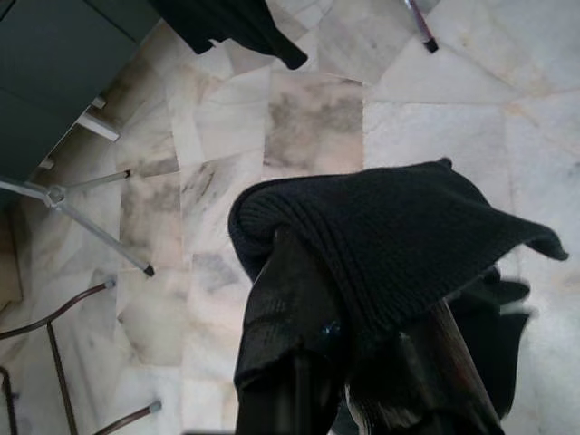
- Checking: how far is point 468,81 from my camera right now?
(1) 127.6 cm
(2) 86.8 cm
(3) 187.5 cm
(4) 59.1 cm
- (2) 86.8 cm
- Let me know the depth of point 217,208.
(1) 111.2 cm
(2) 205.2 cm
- (1) 111.2 cm
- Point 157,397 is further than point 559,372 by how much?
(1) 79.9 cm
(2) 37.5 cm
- (2) 37.5 cm
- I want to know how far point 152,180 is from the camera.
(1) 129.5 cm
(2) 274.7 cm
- (1) 129.5 cm
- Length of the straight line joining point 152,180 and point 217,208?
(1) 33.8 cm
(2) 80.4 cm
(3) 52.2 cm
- (1) 33.8 cm
